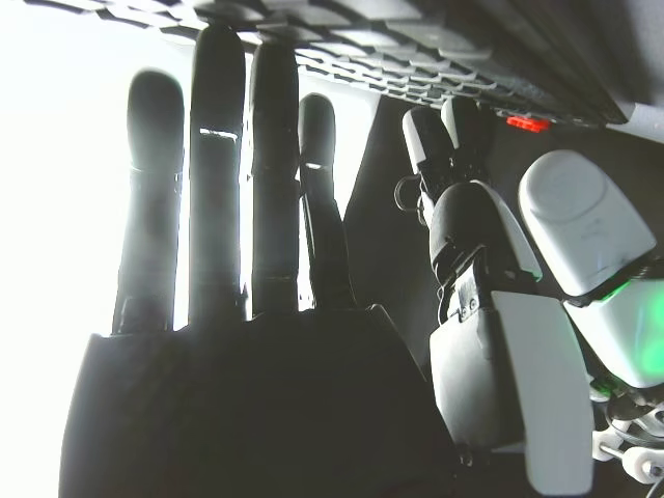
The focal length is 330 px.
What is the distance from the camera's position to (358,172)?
43.9 centimetres

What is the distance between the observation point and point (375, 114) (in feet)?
1.38

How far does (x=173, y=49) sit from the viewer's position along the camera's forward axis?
28.1cm

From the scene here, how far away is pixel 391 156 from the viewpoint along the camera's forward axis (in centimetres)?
43.9

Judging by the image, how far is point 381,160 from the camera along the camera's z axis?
43.8cm

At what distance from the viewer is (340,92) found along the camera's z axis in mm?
387

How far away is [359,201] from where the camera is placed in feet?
1.47
